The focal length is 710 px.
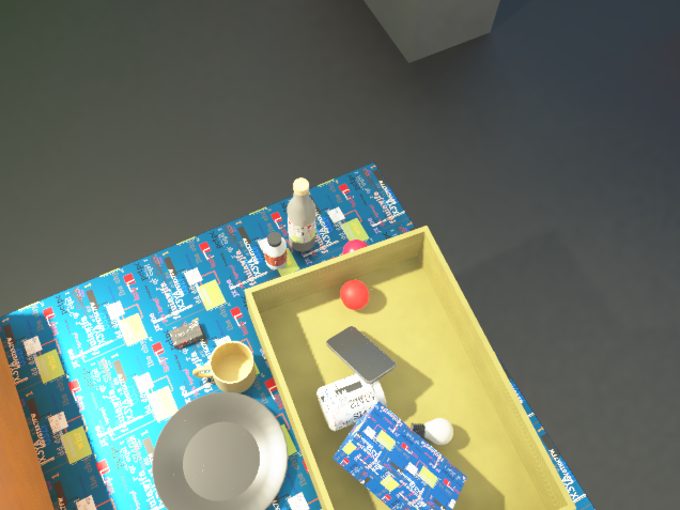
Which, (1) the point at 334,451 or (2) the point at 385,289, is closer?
(1) the point at 334,451

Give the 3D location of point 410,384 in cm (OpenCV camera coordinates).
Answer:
(14.2, 26.2, 144.3)

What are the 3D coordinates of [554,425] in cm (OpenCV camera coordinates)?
(67.7, 53.7, 224.7)

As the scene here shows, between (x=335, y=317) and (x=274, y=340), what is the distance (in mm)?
137

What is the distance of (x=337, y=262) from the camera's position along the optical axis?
1.432 meters

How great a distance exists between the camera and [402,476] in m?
1.227

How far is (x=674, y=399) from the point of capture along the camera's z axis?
7.540ft

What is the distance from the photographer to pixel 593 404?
228.1 cm

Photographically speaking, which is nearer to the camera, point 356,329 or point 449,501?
point 449,501

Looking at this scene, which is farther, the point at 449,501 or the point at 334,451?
the point at 334,451

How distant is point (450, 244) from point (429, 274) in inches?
39.83

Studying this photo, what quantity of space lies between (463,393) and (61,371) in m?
0.809

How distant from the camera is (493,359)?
135.0 cm

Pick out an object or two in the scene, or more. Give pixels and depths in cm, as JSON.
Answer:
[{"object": "plate", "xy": [219, 461], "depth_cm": 136.2}, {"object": "jar", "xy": [349, 400], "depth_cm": 133.7}, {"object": "bottle", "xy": [275, 250], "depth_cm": 148.1}, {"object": "mug", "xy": [230, 367], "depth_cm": 144.4}]

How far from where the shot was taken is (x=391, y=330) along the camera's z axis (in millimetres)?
1493

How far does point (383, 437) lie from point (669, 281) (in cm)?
165.8

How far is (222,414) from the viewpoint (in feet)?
4.584

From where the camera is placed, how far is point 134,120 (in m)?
2.714
